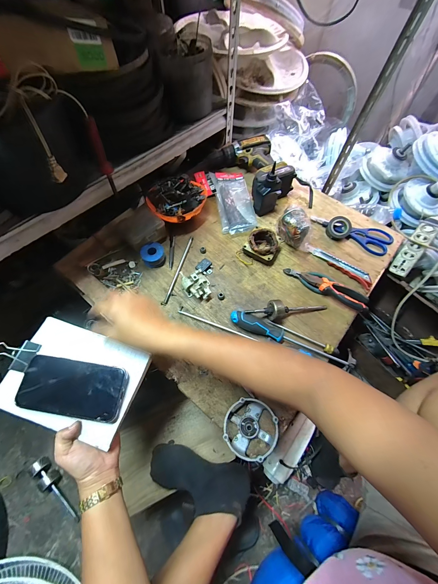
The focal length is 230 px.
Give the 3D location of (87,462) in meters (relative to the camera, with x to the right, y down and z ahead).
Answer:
(-0.190, 0.247, 0.338)

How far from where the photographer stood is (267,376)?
1.038ft

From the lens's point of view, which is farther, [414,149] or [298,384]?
[414,149]

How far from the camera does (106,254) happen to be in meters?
0.573

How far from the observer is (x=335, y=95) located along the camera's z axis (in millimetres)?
1029

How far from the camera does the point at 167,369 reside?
1.515 feet

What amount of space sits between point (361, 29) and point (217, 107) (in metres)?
0.628

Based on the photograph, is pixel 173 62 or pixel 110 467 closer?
pixel 110 467

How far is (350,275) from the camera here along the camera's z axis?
21.61 inches

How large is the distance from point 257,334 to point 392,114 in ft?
3.364

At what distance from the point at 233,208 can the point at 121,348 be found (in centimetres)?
44.2

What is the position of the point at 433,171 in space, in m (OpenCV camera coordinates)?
(0.569, -0.320, 0.620)

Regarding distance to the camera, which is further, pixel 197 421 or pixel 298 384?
pixel 197 421

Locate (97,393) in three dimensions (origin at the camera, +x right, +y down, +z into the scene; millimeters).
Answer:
(-190, 158, 363)

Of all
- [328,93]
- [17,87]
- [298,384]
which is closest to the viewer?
[298,384]

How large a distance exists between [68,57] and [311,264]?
23.85 inches

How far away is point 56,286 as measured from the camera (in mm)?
669

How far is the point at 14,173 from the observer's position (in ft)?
1.430

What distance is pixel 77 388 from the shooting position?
367mm

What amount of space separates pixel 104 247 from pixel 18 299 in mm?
284

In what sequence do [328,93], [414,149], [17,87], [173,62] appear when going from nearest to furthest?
1. [17,87]
2. [173,62]
3. [414,149]
4. [328,93]

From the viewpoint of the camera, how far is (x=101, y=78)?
461mm

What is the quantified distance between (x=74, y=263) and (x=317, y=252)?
0.568 meters
